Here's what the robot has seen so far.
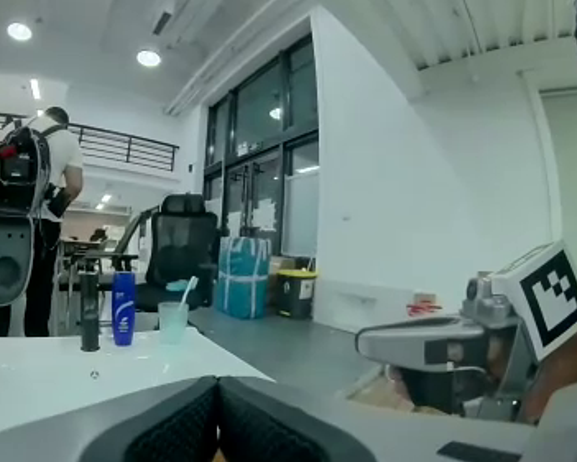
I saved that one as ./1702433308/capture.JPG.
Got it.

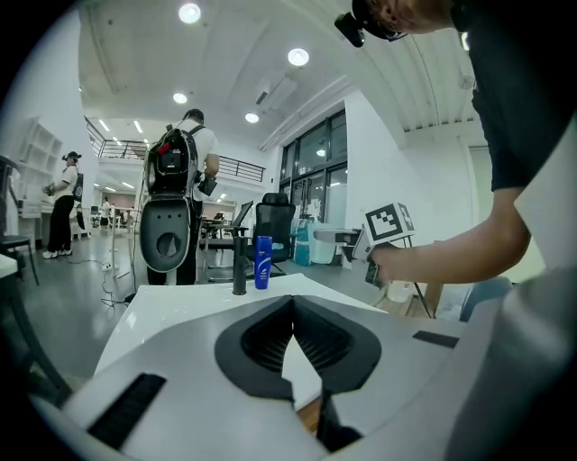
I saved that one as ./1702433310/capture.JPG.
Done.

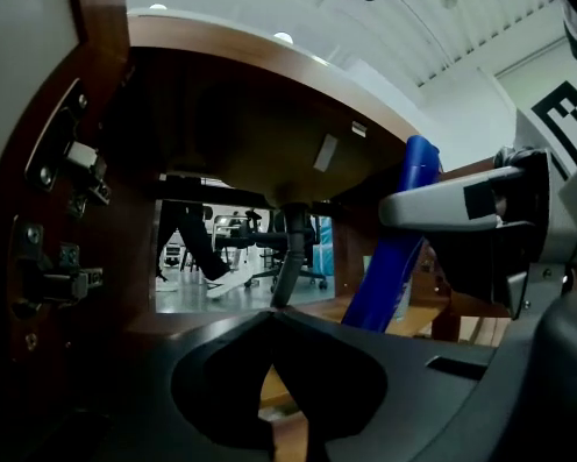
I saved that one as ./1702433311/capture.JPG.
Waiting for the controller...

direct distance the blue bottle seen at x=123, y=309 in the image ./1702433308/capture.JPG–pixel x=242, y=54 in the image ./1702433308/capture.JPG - 5.4 meters
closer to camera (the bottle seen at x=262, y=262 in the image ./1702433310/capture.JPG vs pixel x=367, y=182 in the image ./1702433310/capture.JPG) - The bottle seen at x=262, y=262 in the image ./1702433310/capture.JPG
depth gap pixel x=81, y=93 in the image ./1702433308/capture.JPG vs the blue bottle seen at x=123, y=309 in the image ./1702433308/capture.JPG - 3.7 meters
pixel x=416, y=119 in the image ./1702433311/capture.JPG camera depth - 2.1 meters
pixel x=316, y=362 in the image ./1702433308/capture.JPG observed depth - 1.6 meters
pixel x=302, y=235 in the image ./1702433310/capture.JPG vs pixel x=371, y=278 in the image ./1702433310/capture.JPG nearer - Pixel x=371, y=278 in the image ./1702433310/capture.JPG
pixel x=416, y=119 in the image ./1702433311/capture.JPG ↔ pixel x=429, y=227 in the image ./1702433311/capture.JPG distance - 3.3 meters
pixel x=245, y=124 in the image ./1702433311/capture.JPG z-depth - 0.2 meters
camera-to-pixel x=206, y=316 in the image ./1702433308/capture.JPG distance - 2.4 meters
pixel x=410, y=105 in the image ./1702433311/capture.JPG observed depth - 2.2 meters
